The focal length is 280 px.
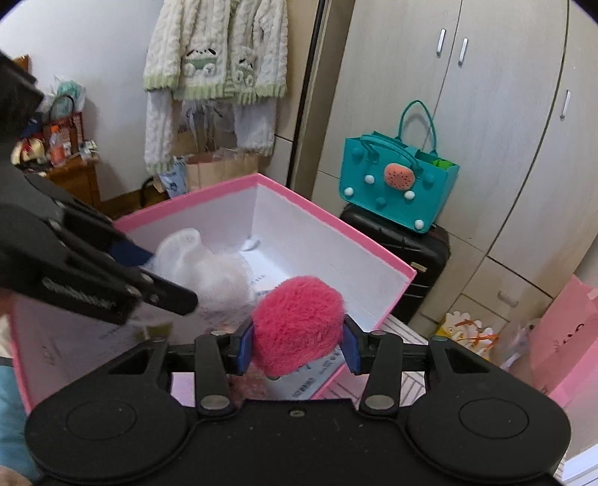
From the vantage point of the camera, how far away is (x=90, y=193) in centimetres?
92.5

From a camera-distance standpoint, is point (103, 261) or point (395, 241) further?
point (395, 241)

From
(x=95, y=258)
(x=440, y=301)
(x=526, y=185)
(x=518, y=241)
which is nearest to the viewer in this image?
(x=95, y=258)

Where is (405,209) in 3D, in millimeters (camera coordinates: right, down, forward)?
(303, -142, 726)

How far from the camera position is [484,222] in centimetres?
76.5

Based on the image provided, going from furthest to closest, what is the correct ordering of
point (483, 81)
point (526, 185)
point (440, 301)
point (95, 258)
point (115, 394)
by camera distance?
point (440, 301), point (526, 185), point (483, 81), point (95, 258), point (115, 394)

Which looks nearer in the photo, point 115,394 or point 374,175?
point 115,394

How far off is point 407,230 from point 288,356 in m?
0.732

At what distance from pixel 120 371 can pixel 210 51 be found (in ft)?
3.330

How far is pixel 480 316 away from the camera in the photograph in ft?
3.001

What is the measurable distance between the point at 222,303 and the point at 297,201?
0.143 meters

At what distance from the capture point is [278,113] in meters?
1.133

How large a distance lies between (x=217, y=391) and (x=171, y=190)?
1399 mm

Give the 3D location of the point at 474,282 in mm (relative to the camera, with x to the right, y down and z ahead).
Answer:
(655, 80, 877)

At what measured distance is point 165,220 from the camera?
0.243m

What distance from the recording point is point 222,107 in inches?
46.97

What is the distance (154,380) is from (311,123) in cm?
121.0

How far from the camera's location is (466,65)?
56.0cm

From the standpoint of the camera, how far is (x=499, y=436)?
36mm

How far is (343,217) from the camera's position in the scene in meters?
0.813

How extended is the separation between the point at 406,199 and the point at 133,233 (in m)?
0.680

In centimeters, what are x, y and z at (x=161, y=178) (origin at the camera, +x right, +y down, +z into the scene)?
(-67.2, -40.5, 123.1)
